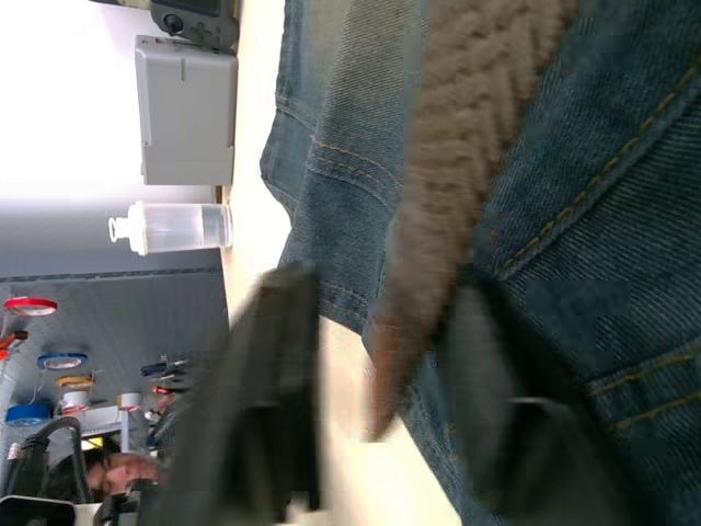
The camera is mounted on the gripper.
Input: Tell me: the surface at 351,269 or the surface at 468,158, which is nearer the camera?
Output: the surface at 468,158
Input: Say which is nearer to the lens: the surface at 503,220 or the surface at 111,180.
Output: the surface at 503,220
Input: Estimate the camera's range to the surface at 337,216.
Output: ~22.7 centimetres
